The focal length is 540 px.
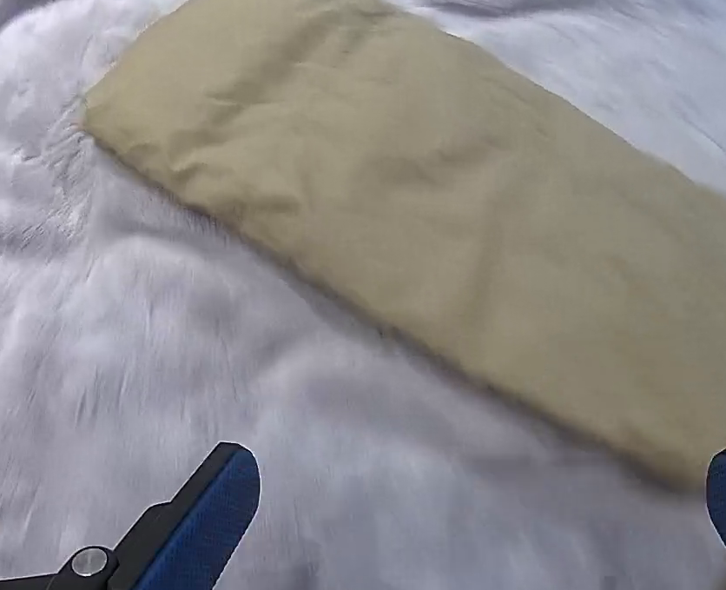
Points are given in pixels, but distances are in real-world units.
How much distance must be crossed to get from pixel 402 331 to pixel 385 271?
0.066ft

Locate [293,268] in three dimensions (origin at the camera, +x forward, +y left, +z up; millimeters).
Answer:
(166, 22, 8)

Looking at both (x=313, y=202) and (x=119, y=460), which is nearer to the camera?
(x=119, y=460)

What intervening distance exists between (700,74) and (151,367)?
30.6cm

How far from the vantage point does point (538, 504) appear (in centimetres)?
15.9

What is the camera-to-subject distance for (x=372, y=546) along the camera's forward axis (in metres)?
0.15

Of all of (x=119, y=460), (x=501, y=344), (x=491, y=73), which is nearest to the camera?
(x=119, y=460)

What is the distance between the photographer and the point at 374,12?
204 mm

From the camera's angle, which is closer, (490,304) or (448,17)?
(490,304)

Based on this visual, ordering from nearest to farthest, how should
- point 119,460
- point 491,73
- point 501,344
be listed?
point 119,460, point 501,344, point 491,73

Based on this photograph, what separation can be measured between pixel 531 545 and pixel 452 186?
5.00 inches

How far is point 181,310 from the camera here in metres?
0.16

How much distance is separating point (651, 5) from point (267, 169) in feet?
0.81

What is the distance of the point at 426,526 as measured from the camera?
15.2 cm

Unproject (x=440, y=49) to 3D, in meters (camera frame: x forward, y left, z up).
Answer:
(0.208, -0.029, 0.103)

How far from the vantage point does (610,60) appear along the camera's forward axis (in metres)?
0.23

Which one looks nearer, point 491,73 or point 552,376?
point 552,376

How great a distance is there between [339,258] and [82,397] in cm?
9.3

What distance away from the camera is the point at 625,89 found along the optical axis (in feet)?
0.74

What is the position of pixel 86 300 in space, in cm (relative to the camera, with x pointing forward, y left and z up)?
(15.9, 9.1, -0.2)

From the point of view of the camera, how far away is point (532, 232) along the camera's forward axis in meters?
0.19

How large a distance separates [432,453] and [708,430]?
0.12 meters

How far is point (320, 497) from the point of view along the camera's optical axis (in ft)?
0.49
